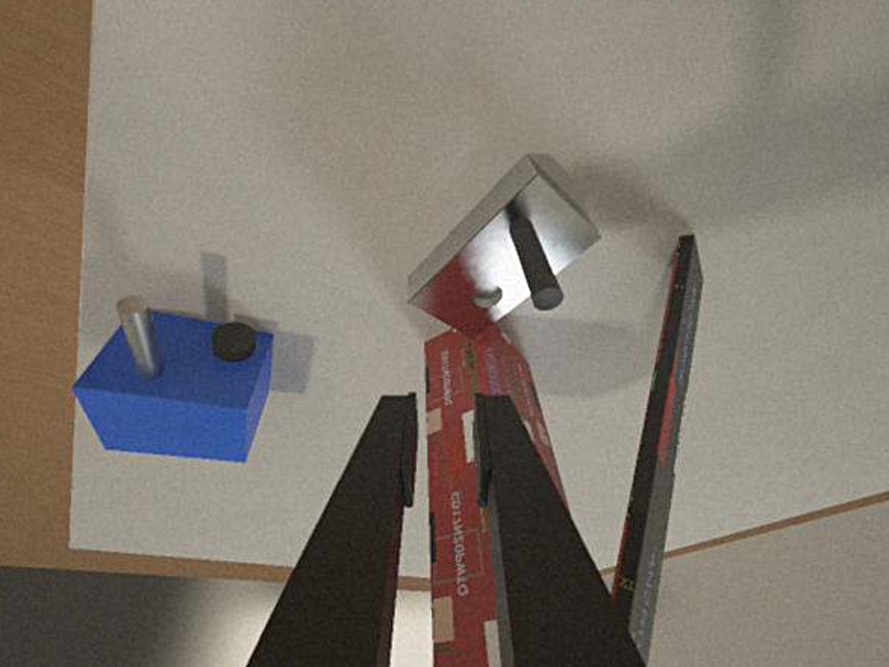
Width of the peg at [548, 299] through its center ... 0.5 in
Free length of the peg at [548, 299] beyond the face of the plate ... 2.0 in
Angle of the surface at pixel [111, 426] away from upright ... 90°
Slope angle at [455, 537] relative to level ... 90°
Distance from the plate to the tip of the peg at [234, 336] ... 0.4 in
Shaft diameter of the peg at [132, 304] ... 0.5 in
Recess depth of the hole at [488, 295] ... 0.3 in
